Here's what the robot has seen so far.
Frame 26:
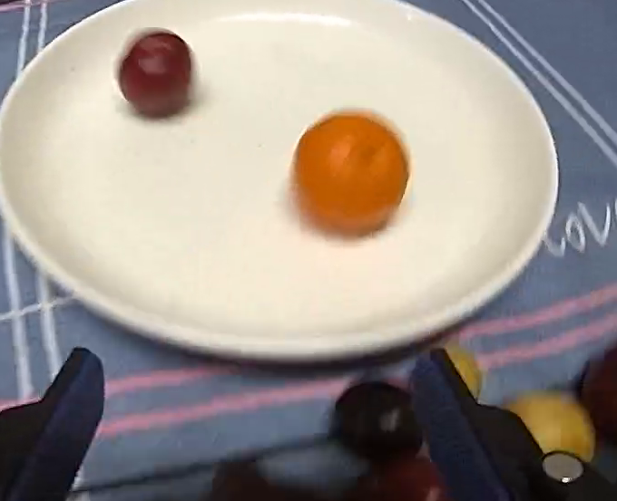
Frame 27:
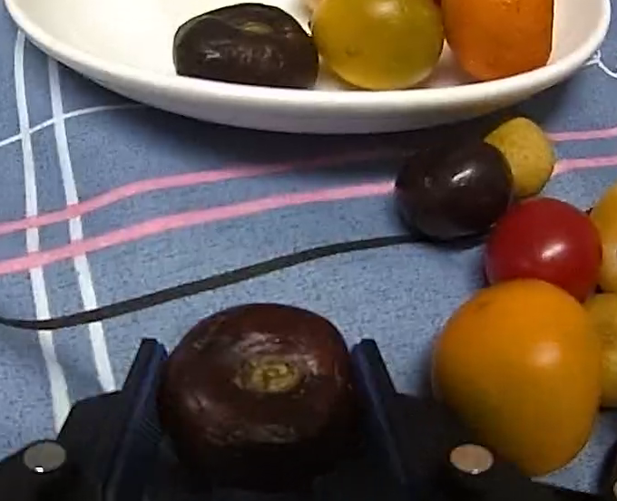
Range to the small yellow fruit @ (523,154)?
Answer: 0.148 metres
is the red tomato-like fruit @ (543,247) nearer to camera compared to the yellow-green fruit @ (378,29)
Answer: yes
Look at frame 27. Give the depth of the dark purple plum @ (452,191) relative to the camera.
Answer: 0.133 metres
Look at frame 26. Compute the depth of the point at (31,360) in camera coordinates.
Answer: 0.182 metres
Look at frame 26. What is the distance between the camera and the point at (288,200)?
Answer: 0.239 metres
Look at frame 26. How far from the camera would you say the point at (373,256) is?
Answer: 0.224 metres
